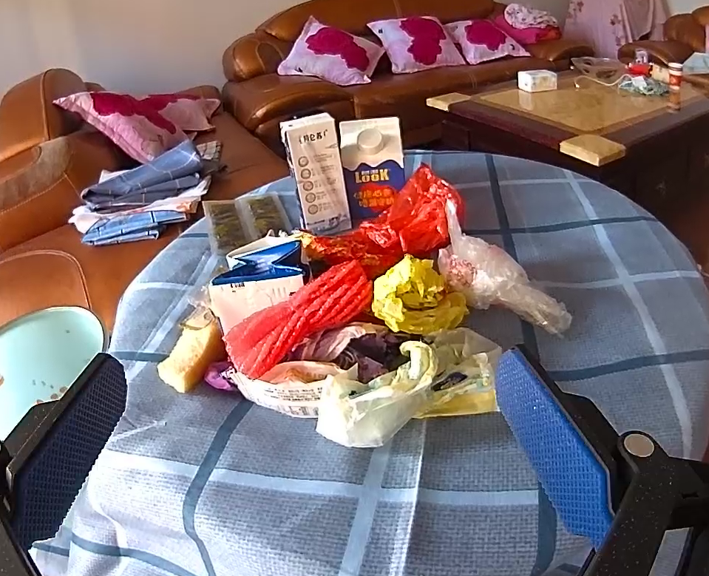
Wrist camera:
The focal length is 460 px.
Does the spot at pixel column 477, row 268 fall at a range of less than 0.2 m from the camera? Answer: No
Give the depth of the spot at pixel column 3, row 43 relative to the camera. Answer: Approx. 1.79 m
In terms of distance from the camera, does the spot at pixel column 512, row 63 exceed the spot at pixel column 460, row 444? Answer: Yes
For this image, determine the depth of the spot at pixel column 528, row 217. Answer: Approx. 0.49 m
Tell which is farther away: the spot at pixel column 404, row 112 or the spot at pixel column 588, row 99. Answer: The spot at pixel column 404, row 112
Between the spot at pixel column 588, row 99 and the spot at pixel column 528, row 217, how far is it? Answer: Approx. 1.27 m
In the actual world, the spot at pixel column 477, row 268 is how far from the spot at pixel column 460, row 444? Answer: Approx. 0.14 m
